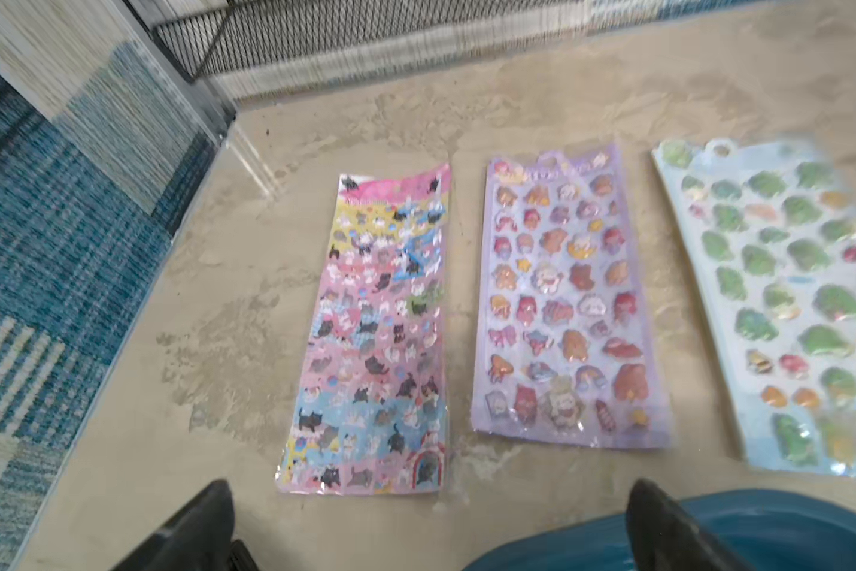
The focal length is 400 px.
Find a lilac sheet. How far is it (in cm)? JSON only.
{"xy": [567, 305], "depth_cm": 23.9}
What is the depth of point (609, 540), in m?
0.143
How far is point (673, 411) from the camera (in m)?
0.198
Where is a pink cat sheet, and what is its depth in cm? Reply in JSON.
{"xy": [375, 324], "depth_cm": 26.0}
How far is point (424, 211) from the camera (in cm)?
30.4
